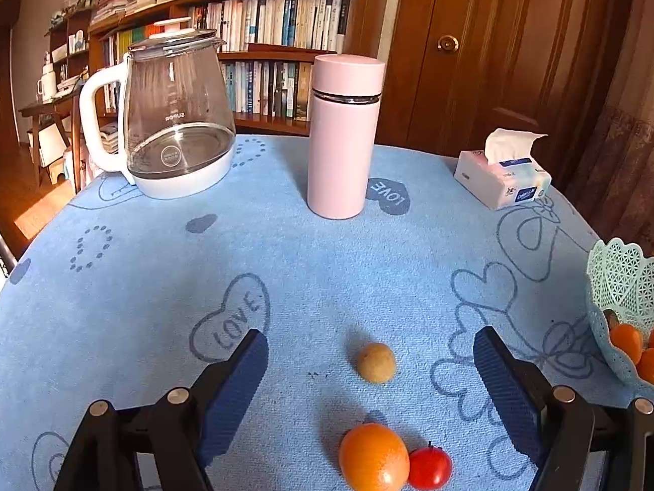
Mirror this picture across its vertical midline: is the basket at [625, 279] now left or right of centre?
[A] left [B] right

[A] left

Does the left half of the photo contain less or more of the basket at [625, 279] than the right half?
[A] more [B] less

[B] less

If a fog effect that thickens with distance were added to this image, which of the pink cylindrical flask or the round orange citrus fruit at [374, 460] would stay more clearly visible?
[A] the pink cylindrical flask [B] the round orange citrus fruit

[B] the round orange citrus fruit

If the pink cylindrical flask rolls and bumps the soft tissue pack, does the soft tissue pack get pushed left or right as the camera sees it?
[A] left [B] right

[B] right

Suppose a laser rangefinder on the camera measures both. Which reflection returns later, the round orange citrus fruit at [374, 460] or the pink cylindrical flask?
[A] the pink cylindrical flask [B] the round orange citrus fruit

[A] the pink cylindrical flask

If you nudge a selection box from the round orange citrus fruit at [374, 460] to the soft tissue pack on this image using arrow keys, do you press left or right?
[A] right [B] left

[A] right

